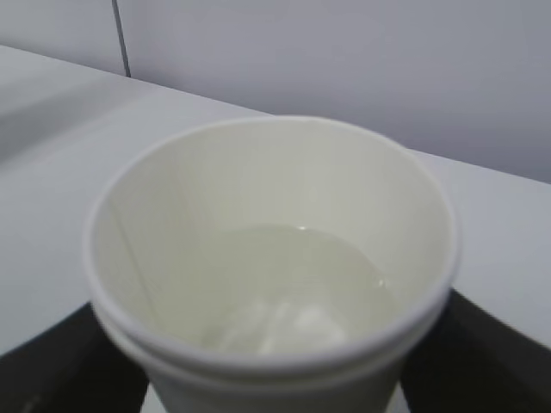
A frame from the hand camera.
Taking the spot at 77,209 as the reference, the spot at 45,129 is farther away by eight centimetres.
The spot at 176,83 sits thirty-seven centimetres from the camera.
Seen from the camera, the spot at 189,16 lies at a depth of thirty-three centimetres.
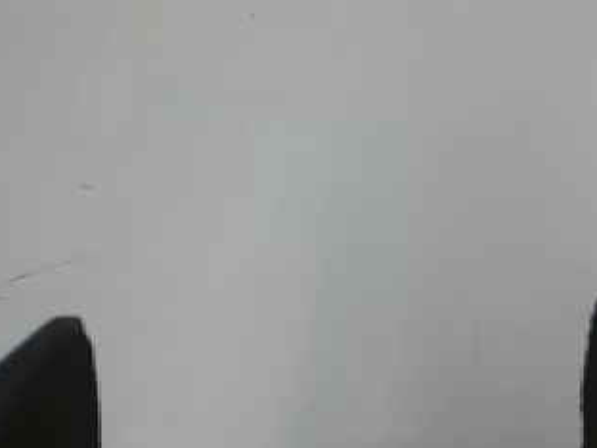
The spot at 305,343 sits thirty-four centimetres from the camera.
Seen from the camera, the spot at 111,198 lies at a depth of thirty-eight centimetres.
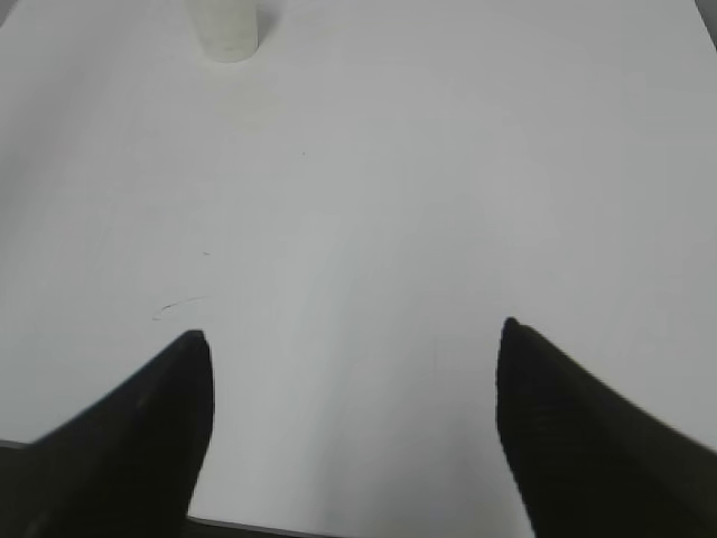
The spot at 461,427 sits thirty-one centimetres from the camera.
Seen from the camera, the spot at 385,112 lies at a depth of forty-seven centimetres.
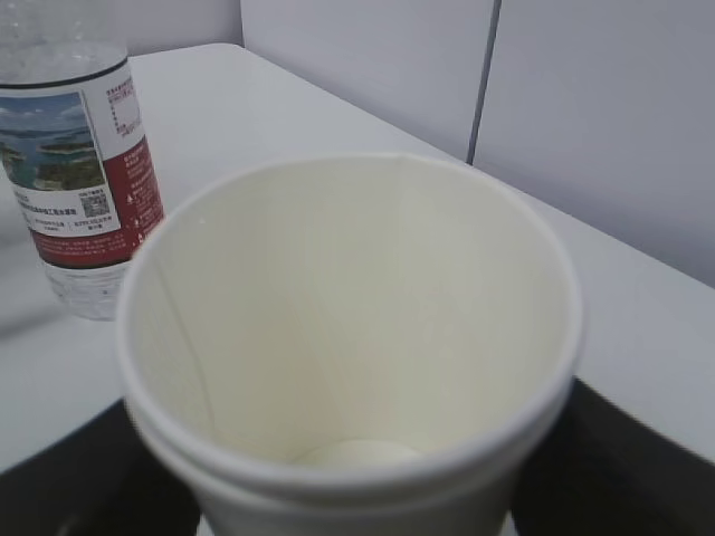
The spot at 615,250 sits thirty-three centimetres from the camera.
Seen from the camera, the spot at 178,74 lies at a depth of sixty centimetres.
